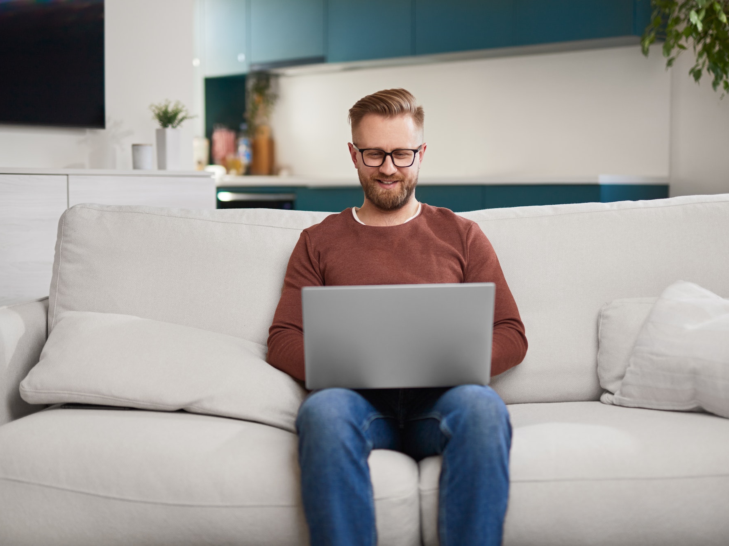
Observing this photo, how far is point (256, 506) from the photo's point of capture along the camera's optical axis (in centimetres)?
143

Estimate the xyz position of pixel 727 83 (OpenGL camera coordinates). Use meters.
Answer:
(1.64, 0.85, -3.35)

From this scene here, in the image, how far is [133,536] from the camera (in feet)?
4.79

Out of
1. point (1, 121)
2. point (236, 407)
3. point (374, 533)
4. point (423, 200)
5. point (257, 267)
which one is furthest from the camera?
point (423, 200)

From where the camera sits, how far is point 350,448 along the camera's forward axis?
1.35 m

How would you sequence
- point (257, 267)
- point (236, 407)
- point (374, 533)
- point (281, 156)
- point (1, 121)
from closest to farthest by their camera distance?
point (374, 533) < point (236, 407) < point (257, 267) < point (1, 121) < point (281, 156)

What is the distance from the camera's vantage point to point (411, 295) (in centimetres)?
132

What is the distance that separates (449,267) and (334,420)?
0.55 meters

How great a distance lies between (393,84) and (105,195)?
248 centimetres

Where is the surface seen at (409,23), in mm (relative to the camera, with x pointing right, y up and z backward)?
(293, 1606, -4823)

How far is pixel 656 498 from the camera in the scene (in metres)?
1.42

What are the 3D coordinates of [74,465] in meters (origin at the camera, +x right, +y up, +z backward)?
(-0.57, -0.38, -1.49)

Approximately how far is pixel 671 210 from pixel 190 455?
4.42 feet

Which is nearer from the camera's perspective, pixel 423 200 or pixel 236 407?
pixel 236 407

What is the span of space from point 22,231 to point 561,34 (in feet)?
9.91

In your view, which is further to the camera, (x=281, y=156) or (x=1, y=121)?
(x=281, y=156)

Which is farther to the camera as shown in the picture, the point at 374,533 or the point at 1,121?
the point at 1,121

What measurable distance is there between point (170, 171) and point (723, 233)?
2.70 m

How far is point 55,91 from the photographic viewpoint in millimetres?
3794

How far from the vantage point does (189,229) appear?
6.57 feet

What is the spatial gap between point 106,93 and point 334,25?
1790 mm

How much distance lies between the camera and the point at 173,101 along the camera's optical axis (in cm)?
417

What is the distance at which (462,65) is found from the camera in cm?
497
